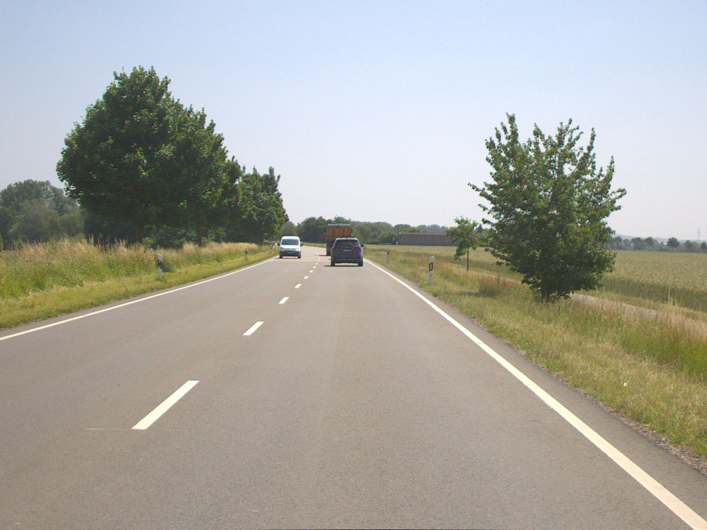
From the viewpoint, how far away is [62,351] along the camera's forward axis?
20391 mm

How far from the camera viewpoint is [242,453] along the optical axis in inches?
434

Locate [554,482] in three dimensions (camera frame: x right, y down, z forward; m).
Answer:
(1.29, 1.39, 9.75)

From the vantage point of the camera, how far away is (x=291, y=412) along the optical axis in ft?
44.7

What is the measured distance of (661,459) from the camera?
10.7 metres

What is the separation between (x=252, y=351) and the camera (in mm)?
20865

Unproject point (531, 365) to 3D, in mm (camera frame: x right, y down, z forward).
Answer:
(2201, 1241, 18696)

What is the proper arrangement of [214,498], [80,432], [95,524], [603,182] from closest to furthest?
[95,524] < [214,498] < [80,432] < [603,182]

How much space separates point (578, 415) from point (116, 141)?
173 feet

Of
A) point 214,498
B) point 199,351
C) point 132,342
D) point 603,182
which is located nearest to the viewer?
point 214,498

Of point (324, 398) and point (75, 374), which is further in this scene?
point (75, 374)

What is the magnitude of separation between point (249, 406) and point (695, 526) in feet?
21.5

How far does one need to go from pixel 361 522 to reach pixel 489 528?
2.31 ft

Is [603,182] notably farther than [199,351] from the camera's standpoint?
Yes

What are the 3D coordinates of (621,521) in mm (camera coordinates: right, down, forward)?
(1486, 1413, 8371)

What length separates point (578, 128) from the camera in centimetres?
4596

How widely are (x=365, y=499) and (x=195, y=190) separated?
56.1 meters

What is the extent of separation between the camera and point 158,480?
9701 millimetres

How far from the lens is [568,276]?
44.9 meters

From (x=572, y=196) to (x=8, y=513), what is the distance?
122 ft

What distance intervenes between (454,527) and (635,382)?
882 centimetres

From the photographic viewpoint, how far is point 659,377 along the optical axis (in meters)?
17.7

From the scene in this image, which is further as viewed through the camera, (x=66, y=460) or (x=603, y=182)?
(x=603, y=182)
